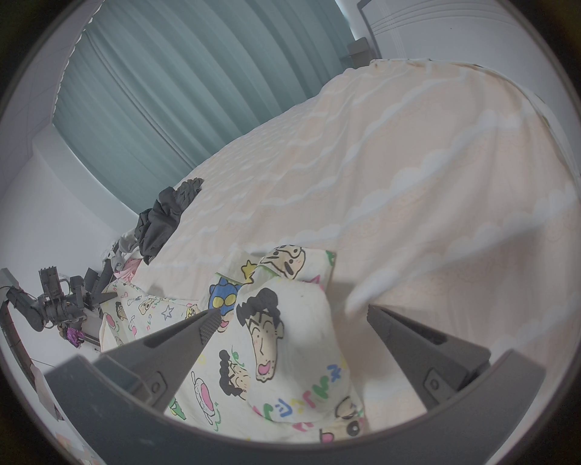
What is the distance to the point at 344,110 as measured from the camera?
21.4 centimetres

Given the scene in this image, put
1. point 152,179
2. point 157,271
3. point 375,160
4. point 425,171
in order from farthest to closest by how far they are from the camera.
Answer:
point 152,179
point 157,271
point 375,160
point 425,171

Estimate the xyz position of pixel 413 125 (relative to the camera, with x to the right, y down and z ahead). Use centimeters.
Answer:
(10.3, -9.0, 9.3)

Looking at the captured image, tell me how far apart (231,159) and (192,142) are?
1032 mm

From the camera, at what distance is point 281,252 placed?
0.530ft

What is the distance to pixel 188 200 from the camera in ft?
1.808

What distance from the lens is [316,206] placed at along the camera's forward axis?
182mm

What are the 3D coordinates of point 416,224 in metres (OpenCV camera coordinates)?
(0.078, -0.005, 0.080)

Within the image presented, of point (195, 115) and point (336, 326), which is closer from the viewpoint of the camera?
point (336, 326)

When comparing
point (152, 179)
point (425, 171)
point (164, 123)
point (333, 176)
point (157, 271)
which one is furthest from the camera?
point (152, 179)

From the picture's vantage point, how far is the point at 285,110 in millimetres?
1032

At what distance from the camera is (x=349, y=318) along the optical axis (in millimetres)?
95

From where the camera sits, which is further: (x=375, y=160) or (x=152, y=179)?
(x=152, y=179)

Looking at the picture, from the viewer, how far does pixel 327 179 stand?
19.3cm

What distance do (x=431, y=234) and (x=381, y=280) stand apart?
41 millimetres

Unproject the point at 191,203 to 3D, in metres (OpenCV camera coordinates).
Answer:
(-0.381, -0.112, 0.536)

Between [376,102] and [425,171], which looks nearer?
[425,171]

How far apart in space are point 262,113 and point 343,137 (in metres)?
1.216

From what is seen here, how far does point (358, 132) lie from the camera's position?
0.151 meters

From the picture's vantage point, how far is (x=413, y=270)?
0.256 ft

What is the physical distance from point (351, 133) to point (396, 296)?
17.8 centimetres

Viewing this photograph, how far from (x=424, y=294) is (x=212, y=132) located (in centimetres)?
160.7

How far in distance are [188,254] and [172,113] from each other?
1497mm
